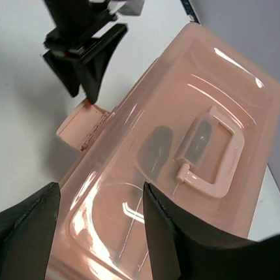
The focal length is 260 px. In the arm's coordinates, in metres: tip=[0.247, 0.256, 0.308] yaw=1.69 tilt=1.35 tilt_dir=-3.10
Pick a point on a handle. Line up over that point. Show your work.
Handle: pixel (209, 156)
Going straight down, the gripper lands at: (70, 223)
Offset right in the image ≈ 0.154 m
Offset up in the image ≈ 0.086 m
Image right, in the arm's axes = (cos(yaw), sin(yaw)) = (cos(1.69), sin(1.69)) = (-0.119, 0.993)
Image up, in the arm's axes = (-sin(yaw), cos(yaw)) = (-0.993, -0.119)
Move = offset right · image right + offset up · image up = 0.154 · (-0.119, 0.993) + 0.086 · (-0.993, -0.119) = (-0.104, 0.143) m
New position = tip + move = (0.247, 0.256) + (-0.104, 0.143) = (0.143, 0.399) m
Length of the move = √((-0.104)² + 0.143²) = 0.177 m
Lined up to begin with (within 0.02 m)? 0.177 ≥ 0.02, so no
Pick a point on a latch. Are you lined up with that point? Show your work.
Latch: pixel (80, 128)
Going straight down, the gripper lands at: (70, 223)
Offset right in the image ≈ 0.018 m
Offset up in the image ≈ 0.155 m
Image right, in the arm's axes = (cos(yaw), sin(yaw)) = (cos(1.69), sin(1.69)) = (-0.119, 0.993)
Image up, in the arm's axes = (-sin(yaw), cos(yaw)) = (-0.993, -0.119)
Move = offset right · image right + offset up · image up = 0.018 · (-0.119, 0.993) + 0.155 · (-0.993, -0.119) = (-0.156, -0.001) m
New position = tip + move = (0.247, 0.256) + (-0.156, -0.001) = (0.091, 0.255) m
Length of the move = √((-0.156)² + (-0.001)²) = 0.156 m
Lined up (within 0.02 m)? 0.156 ≥ 0.02, so no
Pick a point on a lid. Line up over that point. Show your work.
Lid: pixel (209, 79)
Going straight down, the gripper lands at: (70, 223)
Offset right in the image ≈ 0.170 m
Offset up in the image ≈ 0.203 m
Image right, in the arm's axes = (cos(yaw), sin(yaw)) = (cos(1.69), sin(1.69)) = (-0.119, 0.993)
Image up, in the arm's axes = (-sin(yaw), cos(yaw)) = (-0.993, -0.119)
Move = offset right · image right + offset up · image up = 0.170 · (-0.119, 0.993) + 0.203 · (-0.993, -0.119) = (-0.222, 0.145) m
New position = tip + move = (0.247, 0.256) + (-0.222, 0.145) = (0.025, 0.401) m
Length of the move = √((-0.222)² + 0.145²) = 0.265 m
Lined up to begin with (within 0.02 m)? 0.265 ≥ 0.02, so no
